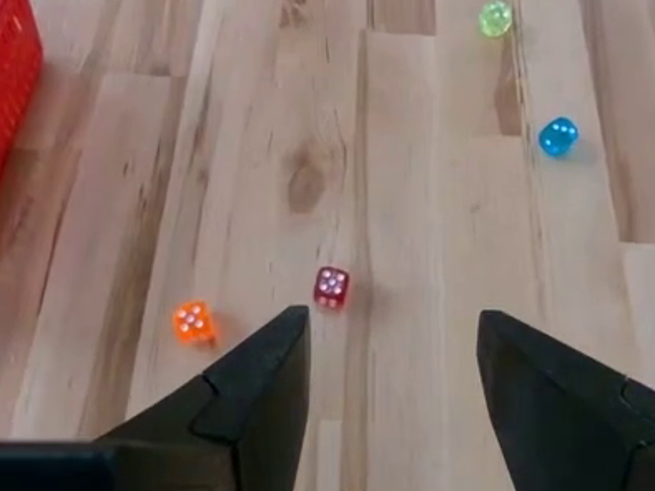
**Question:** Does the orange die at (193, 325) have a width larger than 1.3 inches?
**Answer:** Nope.

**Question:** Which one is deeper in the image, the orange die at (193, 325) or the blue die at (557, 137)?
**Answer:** blue die

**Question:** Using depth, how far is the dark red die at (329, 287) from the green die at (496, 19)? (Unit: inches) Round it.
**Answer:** 7

